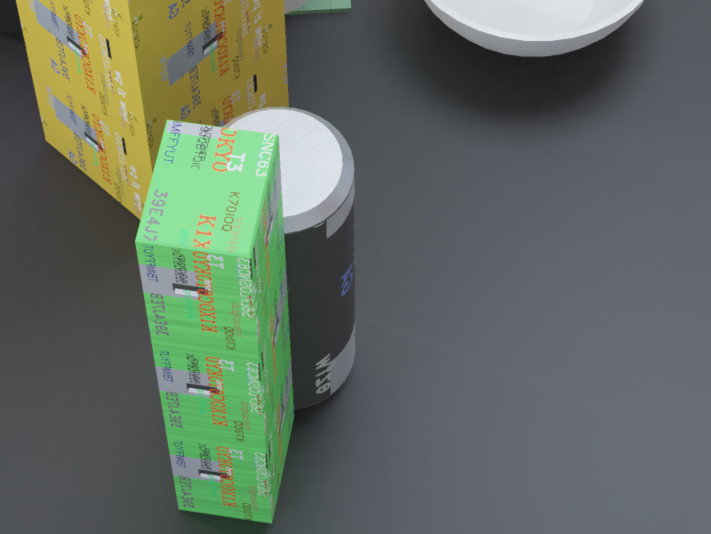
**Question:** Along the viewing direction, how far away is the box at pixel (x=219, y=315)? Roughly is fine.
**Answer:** It's roughly 70 centimetres from the lens.

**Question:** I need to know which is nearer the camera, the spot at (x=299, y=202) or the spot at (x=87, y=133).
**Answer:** the spot at (x=299, y=202)

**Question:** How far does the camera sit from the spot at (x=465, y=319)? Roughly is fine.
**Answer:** Roughly 87 centimetres from the viewpoint.

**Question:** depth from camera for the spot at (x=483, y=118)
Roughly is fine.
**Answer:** Estimated at 92 centimetres.

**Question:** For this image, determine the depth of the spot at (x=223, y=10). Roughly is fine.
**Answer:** 81 centimetres.

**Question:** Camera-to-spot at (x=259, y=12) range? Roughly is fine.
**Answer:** Somewhere near 84 centimetres.

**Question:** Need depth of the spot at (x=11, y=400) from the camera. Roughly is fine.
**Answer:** Approximately 85 centimetres.

